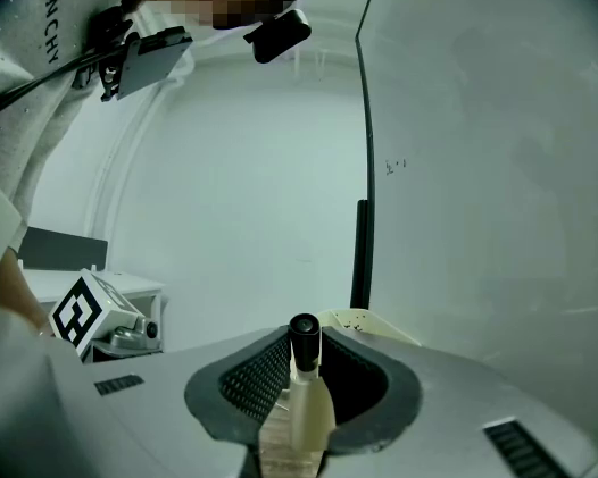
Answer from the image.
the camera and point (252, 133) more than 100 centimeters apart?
Yes.
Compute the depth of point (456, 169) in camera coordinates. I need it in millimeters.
105 millimeters.
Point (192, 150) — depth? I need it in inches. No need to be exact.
57 inches.
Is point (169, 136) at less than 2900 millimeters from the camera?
Yes.
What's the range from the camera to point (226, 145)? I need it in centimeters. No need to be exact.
144 centimeters.
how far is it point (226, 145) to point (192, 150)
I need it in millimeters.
371 millimeters.
